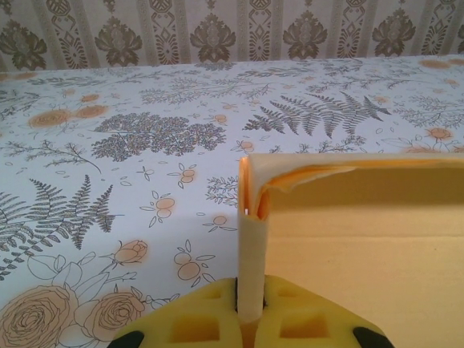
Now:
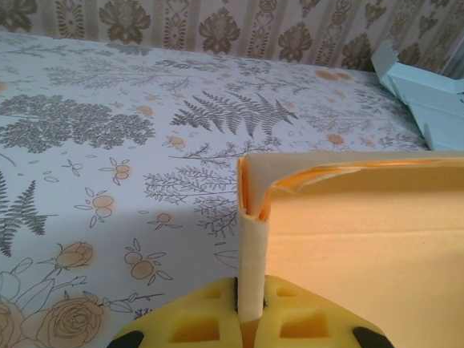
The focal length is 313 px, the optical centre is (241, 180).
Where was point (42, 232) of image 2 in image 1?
[109, 230]
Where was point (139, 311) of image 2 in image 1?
hidden
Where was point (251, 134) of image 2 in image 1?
[329, 134]
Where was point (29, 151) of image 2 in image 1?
[113, 160]
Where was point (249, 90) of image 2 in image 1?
[334, 89]
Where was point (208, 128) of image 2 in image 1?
[282, 131]
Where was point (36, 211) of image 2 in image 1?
[108, 211]
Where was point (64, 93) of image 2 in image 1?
[151, 110]
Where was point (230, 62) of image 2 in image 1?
[315, 65]
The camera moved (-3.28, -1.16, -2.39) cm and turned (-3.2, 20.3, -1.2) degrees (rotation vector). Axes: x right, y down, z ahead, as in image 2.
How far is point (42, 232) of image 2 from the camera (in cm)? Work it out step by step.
Same point in image 1: (109, 230)
Lens distortion: small
Corrected for the turn = (109, 230) rotated by (3.2, -20.3, 1.2) degrees = (-52, 218)
Shift in x = -52 - 42 = -94 px
Pixels from centre = -52 - 241 = -293 px
Depth = (focal length × move right - pixels from centre × move ahead) / shift = (313 × (-3.28) - (-293) × (-2.39)) / (-94) = (-1026.64 - 700.27) / (-94) = -1726.91 / (-94) = 18.4 cm
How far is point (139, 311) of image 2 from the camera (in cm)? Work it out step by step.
Same point in image 1: hidden, so can't triangulate
Depth ≈ 16.4 cm
